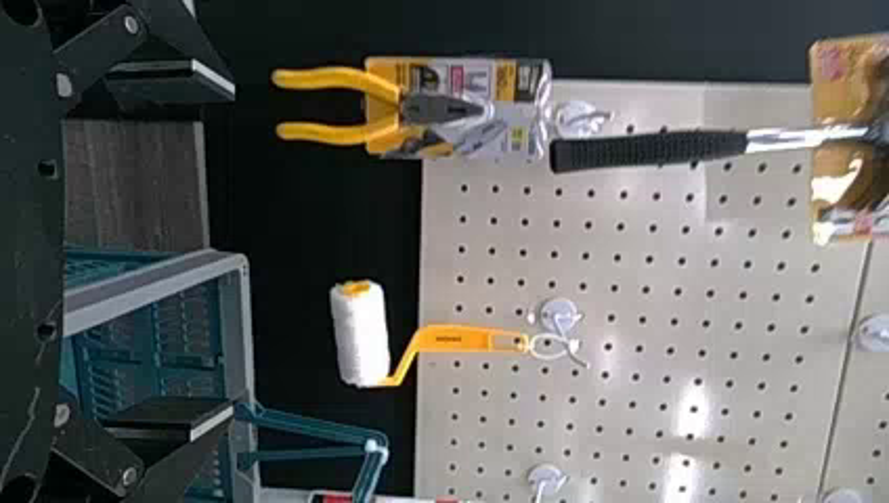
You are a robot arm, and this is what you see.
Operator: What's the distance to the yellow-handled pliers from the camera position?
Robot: 330 mm.
